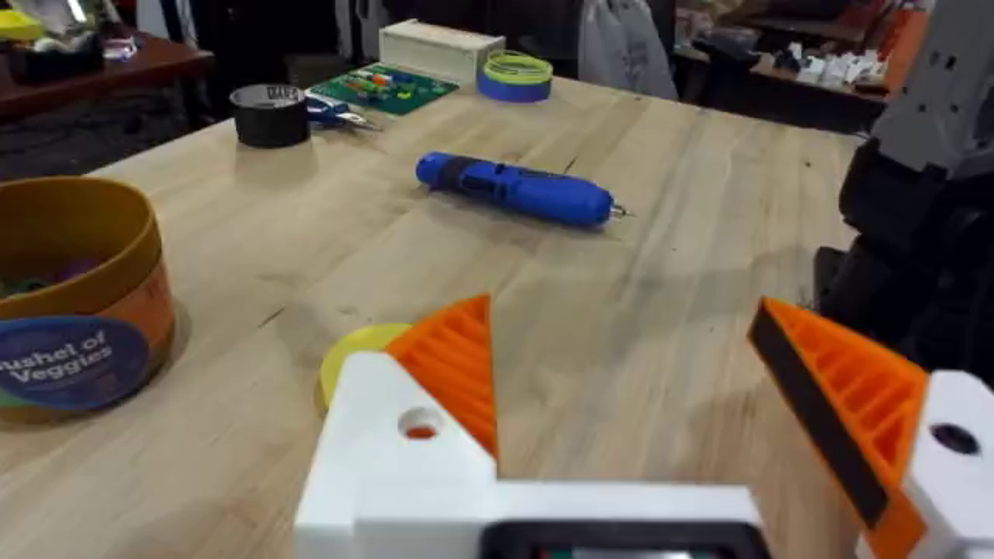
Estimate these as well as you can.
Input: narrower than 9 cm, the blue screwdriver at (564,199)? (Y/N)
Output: Y.
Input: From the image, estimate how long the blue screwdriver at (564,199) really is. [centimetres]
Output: 22.9
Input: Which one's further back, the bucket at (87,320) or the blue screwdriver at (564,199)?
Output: blue screwdriver
